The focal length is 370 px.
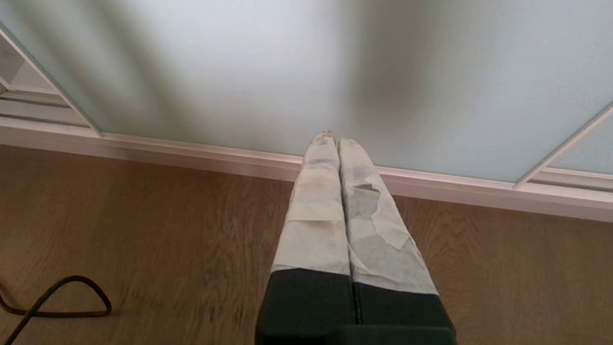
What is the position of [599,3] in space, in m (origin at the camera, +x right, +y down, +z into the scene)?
(0.284, -0.165, 0.359)

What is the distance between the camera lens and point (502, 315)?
2.302ft

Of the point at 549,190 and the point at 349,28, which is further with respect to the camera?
the point at 549,190

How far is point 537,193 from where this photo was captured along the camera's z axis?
0.715m

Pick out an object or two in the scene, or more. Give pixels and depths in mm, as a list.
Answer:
- wood-plank floor (161, 246): 711 mm

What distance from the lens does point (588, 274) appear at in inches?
29.12

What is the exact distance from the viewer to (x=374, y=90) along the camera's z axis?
51.2cm

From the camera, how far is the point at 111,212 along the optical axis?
73.8cm

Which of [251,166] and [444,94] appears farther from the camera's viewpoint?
[251,166]

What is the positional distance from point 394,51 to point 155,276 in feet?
1.871

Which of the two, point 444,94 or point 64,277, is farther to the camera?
point 64,277

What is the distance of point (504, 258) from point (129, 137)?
2.599 feet

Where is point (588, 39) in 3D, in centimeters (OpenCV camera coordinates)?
(30.3, -14.4, 39.8)

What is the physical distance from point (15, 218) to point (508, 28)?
90.4cm

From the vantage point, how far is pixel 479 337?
2.238 ft

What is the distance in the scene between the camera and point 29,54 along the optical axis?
54.0cm

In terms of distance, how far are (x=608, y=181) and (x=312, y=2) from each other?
2.179 ft

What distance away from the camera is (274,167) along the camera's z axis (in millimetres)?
745
